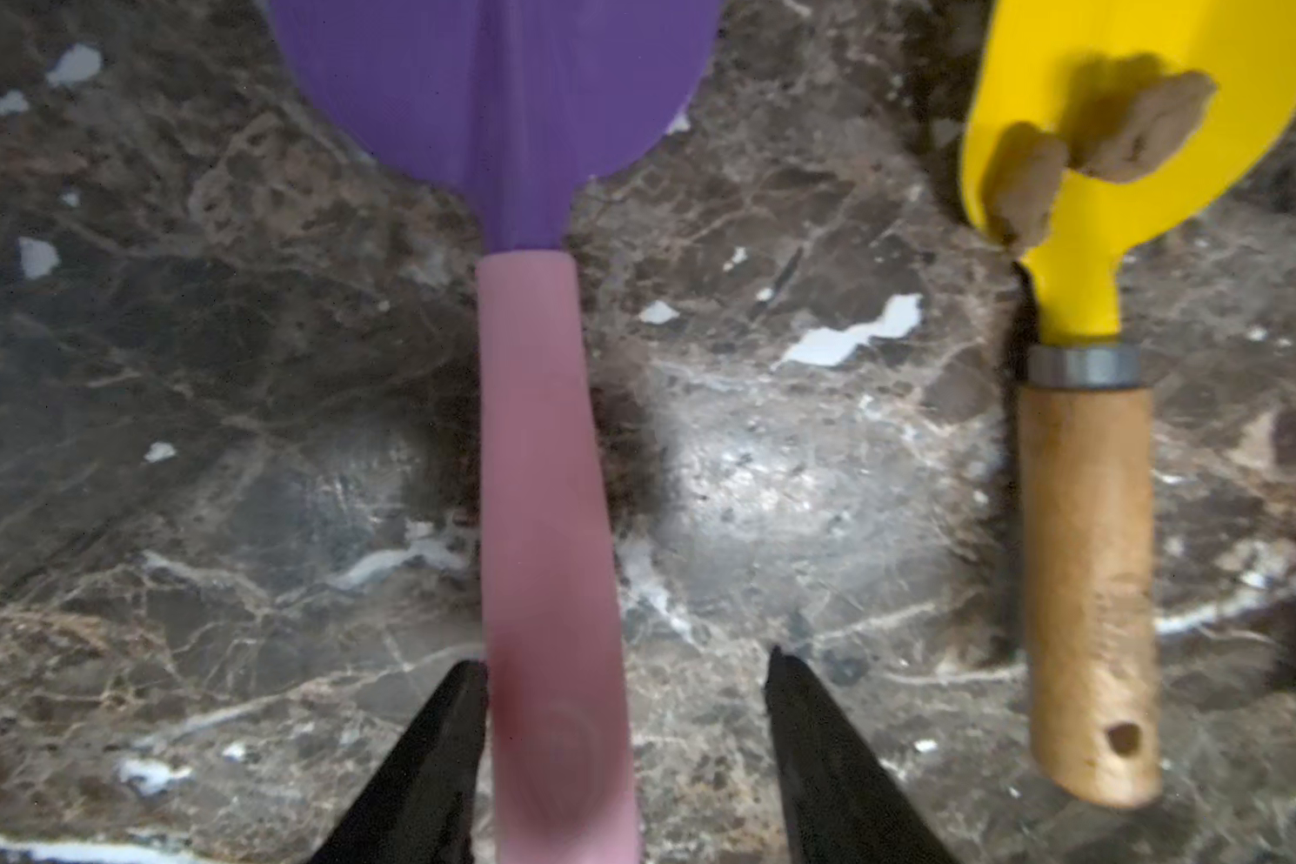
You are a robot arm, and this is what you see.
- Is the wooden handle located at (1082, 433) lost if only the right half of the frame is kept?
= no
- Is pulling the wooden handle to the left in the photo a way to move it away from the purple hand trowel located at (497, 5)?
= no
